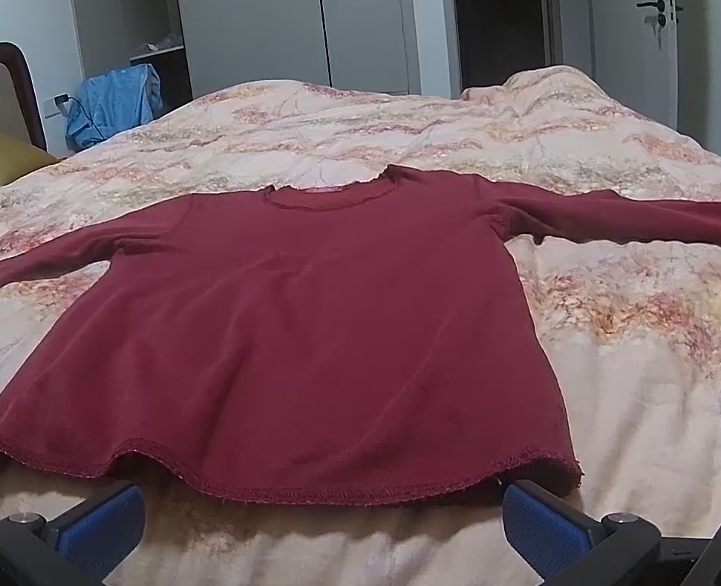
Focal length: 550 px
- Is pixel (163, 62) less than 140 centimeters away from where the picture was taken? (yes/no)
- No
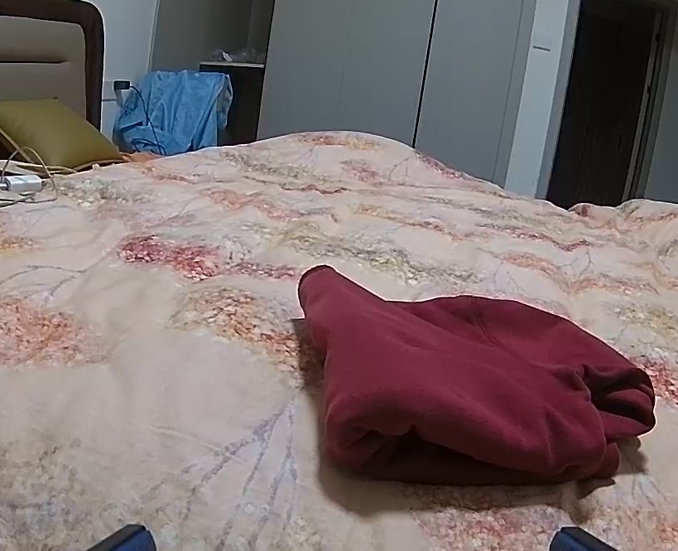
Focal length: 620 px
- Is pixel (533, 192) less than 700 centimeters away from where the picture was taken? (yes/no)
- Yes
